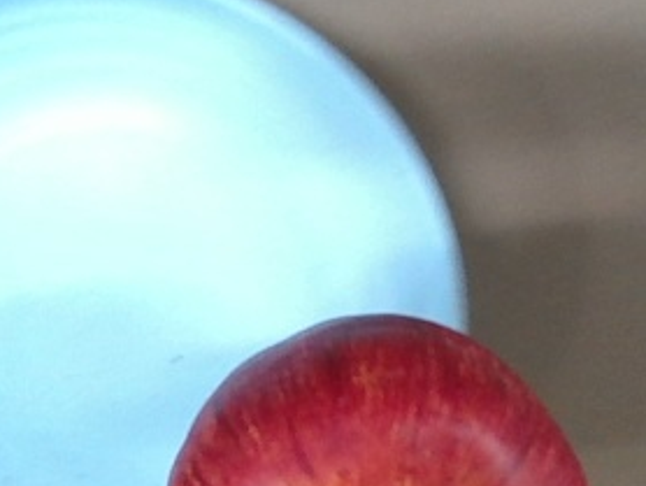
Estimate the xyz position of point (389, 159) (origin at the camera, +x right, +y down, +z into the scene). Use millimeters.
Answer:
(19, -23, 246)

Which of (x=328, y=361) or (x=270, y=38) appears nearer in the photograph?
(x=328, y=361)

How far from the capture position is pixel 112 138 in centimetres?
26.4

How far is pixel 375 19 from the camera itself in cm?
25.8

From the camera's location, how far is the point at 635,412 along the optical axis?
282mm

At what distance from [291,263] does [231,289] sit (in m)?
0.020

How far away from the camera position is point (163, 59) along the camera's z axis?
0.254 metres

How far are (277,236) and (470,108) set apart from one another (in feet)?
0.223

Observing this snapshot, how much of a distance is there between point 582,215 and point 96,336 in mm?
150

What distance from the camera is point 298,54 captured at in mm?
240

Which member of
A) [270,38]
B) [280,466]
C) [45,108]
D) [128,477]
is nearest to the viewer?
[280,466]

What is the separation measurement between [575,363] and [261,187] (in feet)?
0.369

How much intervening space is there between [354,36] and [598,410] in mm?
140

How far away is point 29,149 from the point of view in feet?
0.871

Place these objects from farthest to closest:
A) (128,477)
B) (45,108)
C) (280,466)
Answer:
(128,477) → (45,108) → (280,466)

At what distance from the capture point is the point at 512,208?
10.58 inches

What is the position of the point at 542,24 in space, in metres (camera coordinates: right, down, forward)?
(0.064, -0.063, 0.256)

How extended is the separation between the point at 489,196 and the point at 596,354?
0.062 metres

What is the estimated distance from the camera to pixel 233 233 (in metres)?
0.268

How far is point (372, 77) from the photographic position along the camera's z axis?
0.262m

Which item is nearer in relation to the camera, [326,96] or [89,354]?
[326,96]

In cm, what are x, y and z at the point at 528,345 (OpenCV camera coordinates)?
(6.5, 3.2, 27.8)

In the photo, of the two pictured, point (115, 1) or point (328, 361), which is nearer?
point (328, 361)
